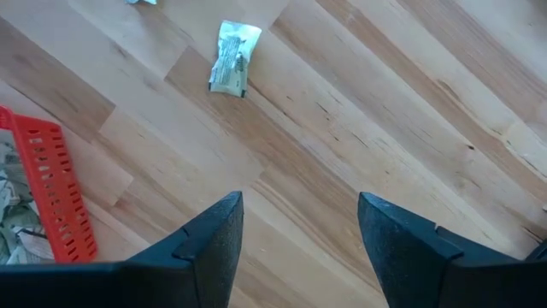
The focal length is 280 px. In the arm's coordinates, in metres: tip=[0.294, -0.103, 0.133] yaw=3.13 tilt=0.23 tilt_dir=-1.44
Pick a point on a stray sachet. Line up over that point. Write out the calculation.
Stray sachet: pixel (238, 34)
Going straight down, the gripper lands at: (294, 153)
Gap right in the image ≈ -0.049 m
Gap up in the image ≈ 0.103 m
Image right, in the arm's axes = (cos(yaw), sin(yaw)) = (cos(3.13), sin(3.13)) = (-1.000, 0.012)
Image up, in the arm's axes = (-sin(yaw), cos(yaw)) = (-0.012, -1.000)
Move = gap right * image right + gap up * image up = -0.049 * (-1.000, 0.012) + 0.103 * (-0.012, -1.000) = (0.048, -0.104) m
New position = tip + move = (0.294, -0.103) + (0.048, -0.104) = (0.342, -0.207) m
Distance to move = sqrt(0.048^2 + (-0.104)^2) = 0.115 m
Lined up before the move (within 0.02 m)? 0.115 >= 0.02, so no
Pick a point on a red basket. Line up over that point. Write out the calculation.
Red basket: pixel (38, 138)
Going straight down, the gripper lands at: (294, 153)
Gap right in the image ≈ -0.200 m
Gap up in the image ≈ 0.017 m
Image right, in the arm's axes = (cos(yaw), sin(yaw)) = (cos(3.13), sin(3.13)) = (-1.000, 0.012)
Image up, in the arm's axes = (-sin(yaw), cos(yaw)) = (-0.012, -1.000)
Move = gap right * image right + gap up * image up = -0.200 * (-1.000, 0.012) + 0.017 * (-0.012, -1.000) = (0.200, -0.019) m
New position = tip + move = (0.294, -0.103) + (0.200, -0.019) = (0.494, -0.122) m
Distance to move = sqrt(0.200^2 + (-0.019)^2) = 0.201 m
Lined up before the move (within 0.02 m)? 0.201 >= 0.02, so no
